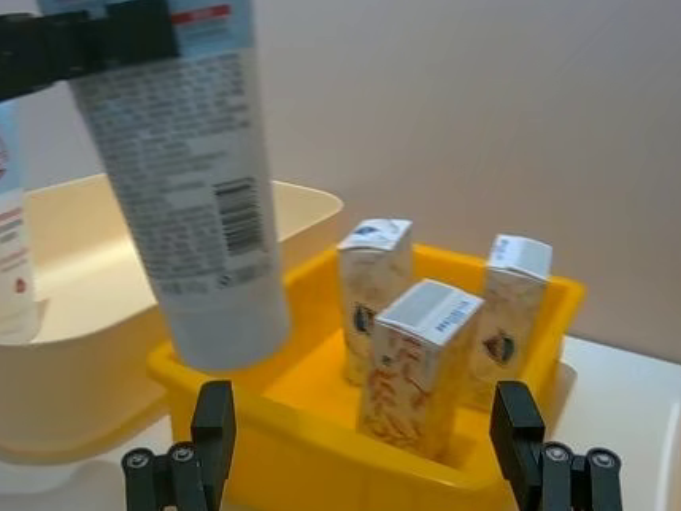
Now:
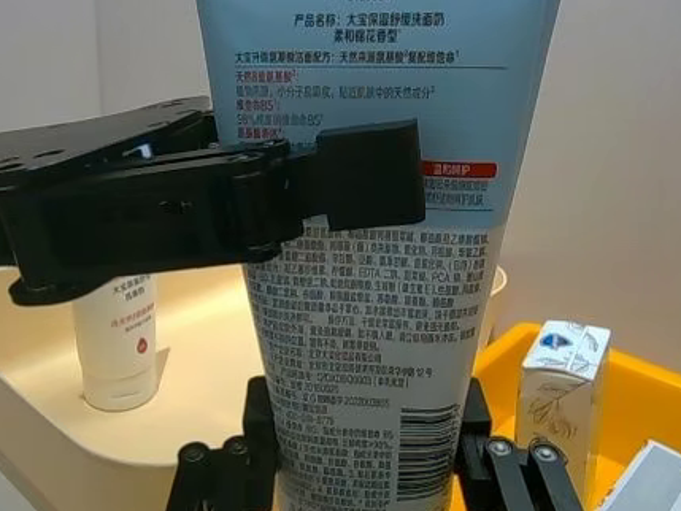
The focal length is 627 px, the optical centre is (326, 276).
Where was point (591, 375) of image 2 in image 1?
[390, 247]
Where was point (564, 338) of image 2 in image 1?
[373, 228]
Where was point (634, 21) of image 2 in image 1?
out of view
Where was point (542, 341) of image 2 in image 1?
[355, 232]
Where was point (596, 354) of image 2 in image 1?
[396, 235]
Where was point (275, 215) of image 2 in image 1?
[84, 62]
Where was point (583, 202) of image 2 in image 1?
[396, 133]
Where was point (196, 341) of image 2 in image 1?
[73, 292]
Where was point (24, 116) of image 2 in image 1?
out of view
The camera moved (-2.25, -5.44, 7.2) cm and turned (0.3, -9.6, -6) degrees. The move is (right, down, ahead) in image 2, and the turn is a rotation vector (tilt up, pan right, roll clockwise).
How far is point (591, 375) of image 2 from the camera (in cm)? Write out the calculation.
Same point in image 1: (390, 247)
Lens distortion: small
Without the rotation = (390, 247) rotated by (-0.3, 9.6, 6) degrees = (501, 262)
Parallax in y = 262 − 375 = -113 px
Pixels from centre = 262 − 276 = -14 px
Depth = (focal length × move down − pixels from centre × move ahead) ÷ parallax = (627 × (-5.44) − (-14) × 7.2) ÷ (-113) = (-3410.88 − (-100.8)) ÷ (-113) = -3310.08 ÷ (-113) = 29.3 cm
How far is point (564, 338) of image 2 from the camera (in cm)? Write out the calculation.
Same point in image 1: (373, 228)
Lens distortion: small
Without the rotation = (373, 228) rotated by (-0.3, 9.6, 6) degrees = (486, 241)
Parallax in y = 241 − 338 = -97 px
Pixels from centre = 241 − 276 = -35 px
Depth = (focal length × move down − pixels from centre × move ahead) ÷ parallax = (627 × (-5.44) − (-35) × 7.2) ÷ (-97) = (-3410.88 − (-252)) ÷ (-97) = -3158.88 ÷ (-97) = 32.6 cm
